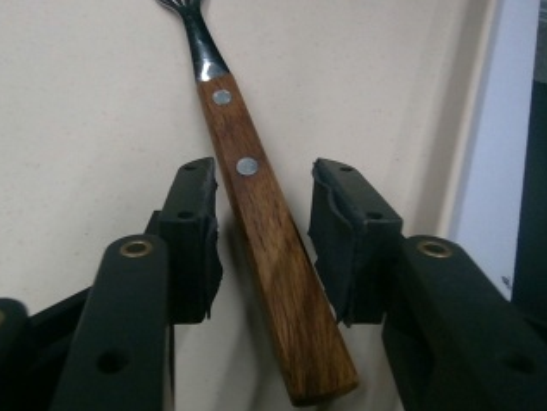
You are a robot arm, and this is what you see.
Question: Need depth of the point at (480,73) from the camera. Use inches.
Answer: 5.4 inches.

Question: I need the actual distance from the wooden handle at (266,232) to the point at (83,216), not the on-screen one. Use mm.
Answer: 59 millimeters.

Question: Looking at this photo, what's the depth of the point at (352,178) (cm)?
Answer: 9.1 centimeters.

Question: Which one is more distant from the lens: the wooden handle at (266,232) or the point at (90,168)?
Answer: The point at (90,168).

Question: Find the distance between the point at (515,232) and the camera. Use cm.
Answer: 11.8 centimeters.

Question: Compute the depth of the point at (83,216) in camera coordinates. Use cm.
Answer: 11.0 centimeters.

